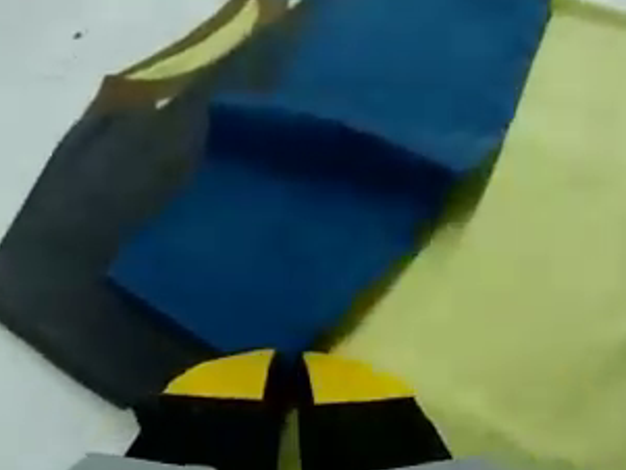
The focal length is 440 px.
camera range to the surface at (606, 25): 216 millimetres
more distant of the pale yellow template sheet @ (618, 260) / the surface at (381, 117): The surface at (381, 117)
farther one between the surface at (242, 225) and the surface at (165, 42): The surface at (165, 42)
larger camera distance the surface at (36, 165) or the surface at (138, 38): The surface at (138, 38)
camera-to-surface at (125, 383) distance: 125 millimetres
